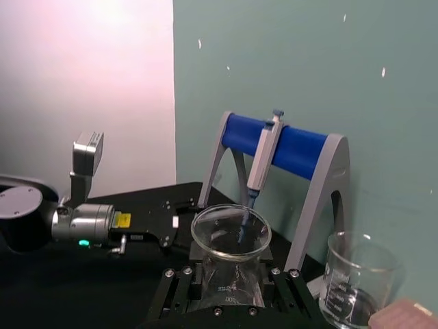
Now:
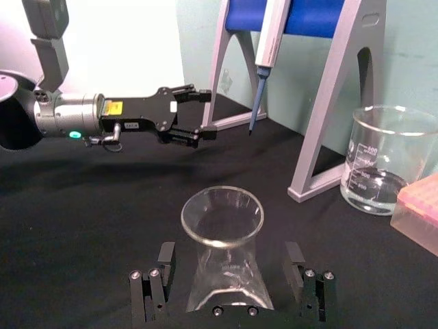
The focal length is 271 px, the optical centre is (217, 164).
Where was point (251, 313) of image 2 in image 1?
on the gripper
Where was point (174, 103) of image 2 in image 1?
[176, 218]
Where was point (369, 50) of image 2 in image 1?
[339, 192]
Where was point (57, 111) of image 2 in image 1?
[72, 222]
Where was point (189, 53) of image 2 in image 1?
[184, 144]
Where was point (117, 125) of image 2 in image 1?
[124, 237]
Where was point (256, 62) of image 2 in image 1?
[248, 184]
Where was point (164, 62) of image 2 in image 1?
[160, 148]
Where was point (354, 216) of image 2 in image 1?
out of view
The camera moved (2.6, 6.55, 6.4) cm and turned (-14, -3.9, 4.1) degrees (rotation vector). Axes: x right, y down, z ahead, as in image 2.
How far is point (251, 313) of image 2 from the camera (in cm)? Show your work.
In image 1: it moves with the camera, so can't triangulate
Estimated depth ~ 10.3 cm
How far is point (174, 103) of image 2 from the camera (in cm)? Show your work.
In image 1: (176, 218)
Lens distortion: small
With the camera's turn undone = (176, 218) rotated by (14, 3.9, -4.1) degrees = (197, 153)
Disparity in y = 153 - 103 = 50 px
Pixels from centre = 153 - 164 = -11 px
Depth = (focal length * move down - pixels from centre * move ahead) / disparity = (271 * 6.55 - (-11) * 6.4) / 50 = (1775.05 - (-70.4)) / 50 = 1845.45 / 50 = 36.9 cm
